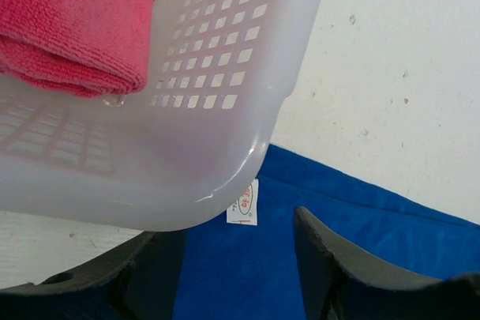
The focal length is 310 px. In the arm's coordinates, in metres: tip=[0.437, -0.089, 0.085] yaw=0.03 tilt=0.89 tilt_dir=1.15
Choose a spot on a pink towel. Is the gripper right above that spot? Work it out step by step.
Pink towel: at (76, 24)
Spot straight below the gripper: (192, 188)
Offset right in the image ~ -0.067 m
Offset up in the image ~ 0.074 m
Image right, in the arm's axes = (cos(yaw), sin(yaw)) = (cos(0.03), sin(0.03)) = (1.000, 0.030)
Image up, in the arm's axes = (-sin(yaw), cos(yaw)) = (-0.030, 1.000)
Move = offset right * image right + offset up * image up = -0.067 * (1.000, 0.030) + 0.074 * (-0.030, 1.000) = (-0.069, 0.072) m
New position = tip + move = (0.437, -0.089) + (-0.069, 0.072) = (0.368, -0.017) m
Distance to move = sqrt((-0.069)**2 + 0.072**2) = 0.100 m
Lined up (within 0.02 m)? 0.100 >= 0.02, so no
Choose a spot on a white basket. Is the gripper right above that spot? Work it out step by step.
White basket: at (160, 160)
Spot straight below the gripper: (192, 188)
Offset right in the image ~ -0.038 m
Offset up in the image ~ 0.026 m
Image right, in the arm's axes = (cos(yaw), sin(yaw)) = (cos(0.03), sin(0.03)) = (1.000, 0.030)
Image up, in the arm's axes = (-sin(yaw), cos(yaw)) = (-0.030, 1.000)
Move = offset right * image right + offset up * image up = -0.038 * (1.000, 0.030) + 0.026 * (-0.030, 1.000) = (-0.039, 0.025) m
New position = tip + move = (0.437, -0.089) + (-0.039, 0.025) = (0.398, -0.064) m
Distance to move = sqrt((-0.039)**2 + 0.025**2) = 0.046 m
Lined up (within 0.02 m)? 0.046 >= 0.02, so no
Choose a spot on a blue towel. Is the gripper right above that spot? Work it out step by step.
Blue towel: at (239, 298)
Spot straight below the gripper: (192, 188)
Offset right in the image ~ 0.036 m
Offset up in the image ~ -0.087 m
Image right, in the arm's axes = (cos(yaw), sin(yaw)) = (cos(0.03), sin(0.03)) = (1.000, 0.030)
Image up, in the arm's axes = (-sin(yaw), cos(yaw)) = (-0.030, 1.000)
Move = offset right * image right + offset up * image up = 0.036 * (1.000, 0.030) + (-0.087) * (-0.030, 1.000) = (0.039, -0.086) m
New position = tip + move = (0.437, -0.089) + (0.039, -0.086) = (0.476, -0.175) m
Distance to move = sqrt(0.039**2 + (-0.086)**2) = 0.094 m
Lined up (within 0.02 m)? 0.094 >= 0.02, so no
